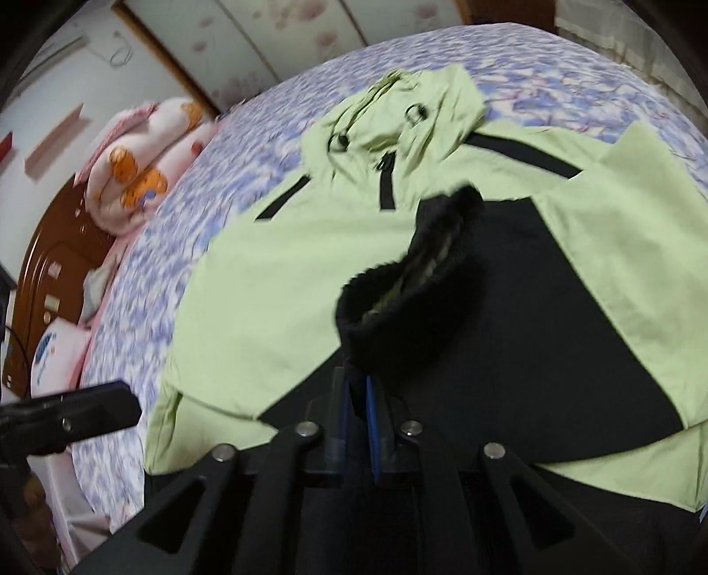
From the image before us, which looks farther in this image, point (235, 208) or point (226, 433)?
point (235, 208)

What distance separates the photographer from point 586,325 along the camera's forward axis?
0.119m

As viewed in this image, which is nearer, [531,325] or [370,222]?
[531,325]

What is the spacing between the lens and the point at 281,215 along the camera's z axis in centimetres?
28.8

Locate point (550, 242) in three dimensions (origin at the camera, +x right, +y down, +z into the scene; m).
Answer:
(0.138, -0.044, 0.151)

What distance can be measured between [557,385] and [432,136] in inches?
10.13

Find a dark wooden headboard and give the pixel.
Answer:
(53, 265)

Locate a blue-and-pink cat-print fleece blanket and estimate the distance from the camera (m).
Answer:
(146, 265), 0.493 m

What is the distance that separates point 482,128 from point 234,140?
0.802 metres

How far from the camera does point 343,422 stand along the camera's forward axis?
3.22 inches

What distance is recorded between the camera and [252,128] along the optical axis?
2.275 ft

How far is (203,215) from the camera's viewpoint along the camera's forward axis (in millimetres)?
436

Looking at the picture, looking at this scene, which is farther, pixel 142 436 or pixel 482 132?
pixel 142 436

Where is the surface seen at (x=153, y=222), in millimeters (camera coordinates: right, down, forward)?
(-602, -245, 616)

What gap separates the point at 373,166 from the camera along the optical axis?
0.272 meters

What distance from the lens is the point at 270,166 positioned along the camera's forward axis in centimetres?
40.3

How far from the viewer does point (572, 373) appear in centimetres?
11.2

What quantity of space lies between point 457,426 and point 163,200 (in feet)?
3.791

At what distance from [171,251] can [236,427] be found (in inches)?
16.65
